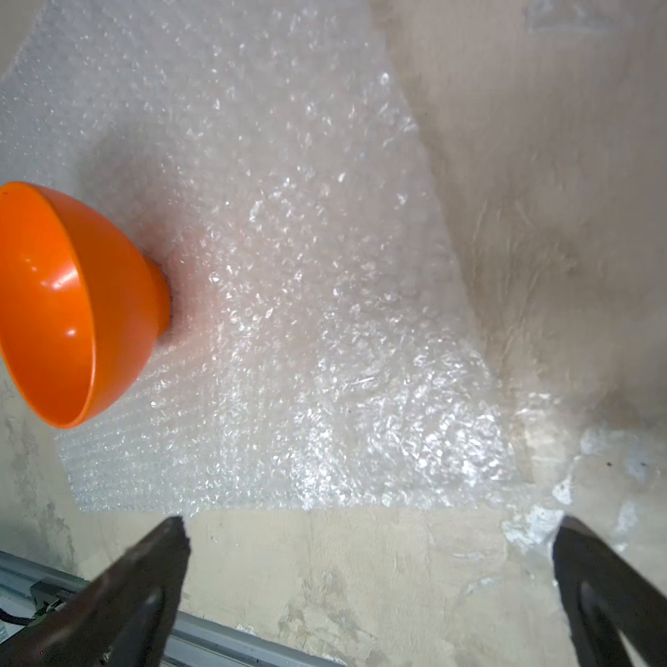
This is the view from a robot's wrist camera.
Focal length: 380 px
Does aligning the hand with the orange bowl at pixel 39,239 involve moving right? no
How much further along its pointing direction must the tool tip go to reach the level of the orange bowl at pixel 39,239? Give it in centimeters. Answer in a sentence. The approach-axis offset between the TCP and the orange bowl at pixel 39,239 is 15 cm.
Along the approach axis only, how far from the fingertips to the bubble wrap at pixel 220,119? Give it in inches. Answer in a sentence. Along the gripper's pointing direction, the bubble wrap at pixel 220,119 lies ahead of the fingertips by 6 in.
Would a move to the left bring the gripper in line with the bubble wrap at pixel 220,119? yes
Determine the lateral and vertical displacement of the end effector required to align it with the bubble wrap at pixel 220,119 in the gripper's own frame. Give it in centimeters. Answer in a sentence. To center the bubble wrap at pixel 220,119 on the tool axis, the gripper moves 7 cm left and 9 cm up.
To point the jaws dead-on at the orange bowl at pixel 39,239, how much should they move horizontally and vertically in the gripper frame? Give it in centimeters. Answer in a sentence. Aligning the claw with the orange bowl at pixel 39,239 in the tool frame takes 19 cm left and 4 cm up.
